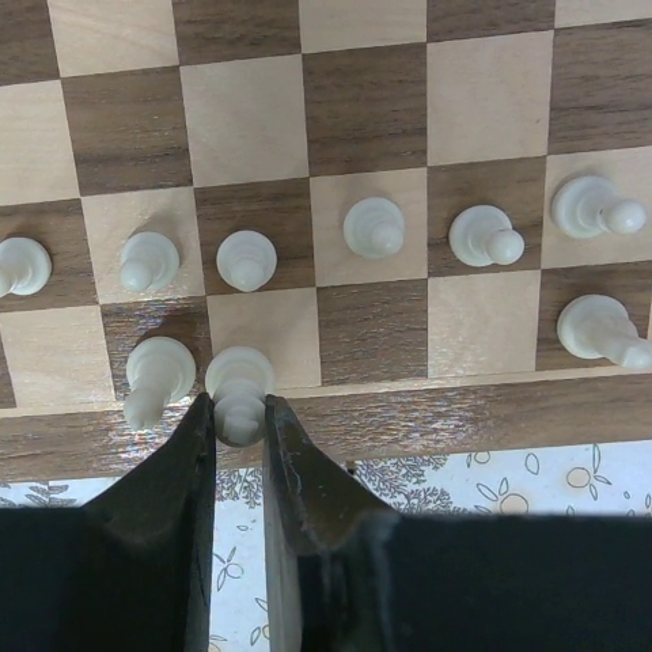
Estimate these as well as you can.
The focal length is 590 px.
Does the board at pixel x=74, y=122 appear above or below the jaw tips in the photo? Above.
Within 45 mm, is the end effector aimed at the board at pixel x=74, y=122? No
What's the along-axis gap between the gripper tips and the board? About 57 mm.
